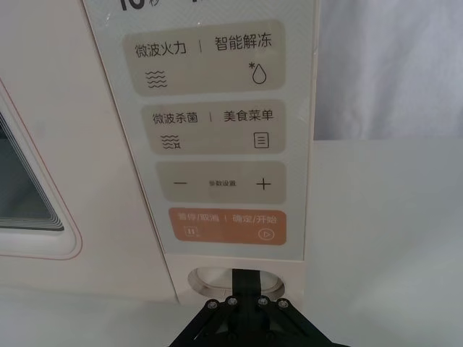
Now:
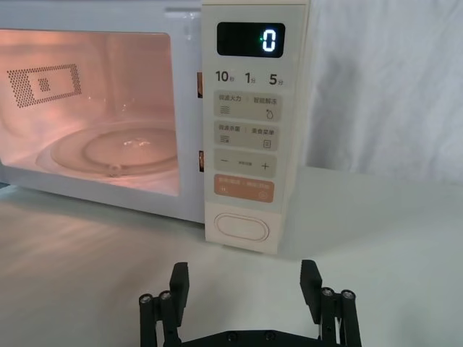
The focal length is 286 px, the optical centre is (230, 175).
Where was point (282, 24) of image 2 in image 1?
out of view
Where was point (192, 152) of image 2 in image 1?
[120, 173]
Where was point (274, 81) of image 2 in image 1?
out of view
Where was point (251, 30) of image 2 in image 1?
out of view
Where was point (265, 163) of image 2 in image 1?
[264, 177]
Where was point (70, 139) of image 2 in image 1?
out of view
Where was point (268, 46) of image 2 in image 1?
out of view
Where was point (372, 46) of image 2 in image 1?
out of view
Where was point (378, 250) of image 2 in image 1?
[452, 266]
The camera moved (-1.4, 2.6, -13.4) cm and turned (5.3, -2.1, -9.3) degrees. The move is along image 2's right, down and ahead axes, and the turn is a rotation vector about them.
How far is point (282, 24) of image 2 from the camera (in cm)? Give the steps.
In image 1: out of view, so can't triangulate
Depth by eye ≈ 20.7 cm
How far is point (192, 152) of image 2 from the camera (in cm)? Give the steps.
In image 1: (120, 173)
Lens distortion: small
Corrected for the turn = (120, 173) rotated by (-5.3, 2.1, 9.3) degrees = (131, 183)
Disparity in x = 131 − 192 = -61 px
Pixels from centre = 131 − 230 = -99 px
Depth = (focal length × move right − pixels from centre × move ahead) / disparity = (286 × (-1.4) − (-99) × (-13.4)) / (-61) = (-400.4 − 1326.6) / (-61) = -1727 / (-61) = 28.3 cm
